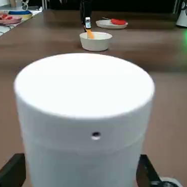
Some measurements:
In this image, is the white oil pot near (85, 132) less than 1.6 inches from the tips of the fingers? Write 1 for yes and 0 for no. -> 0
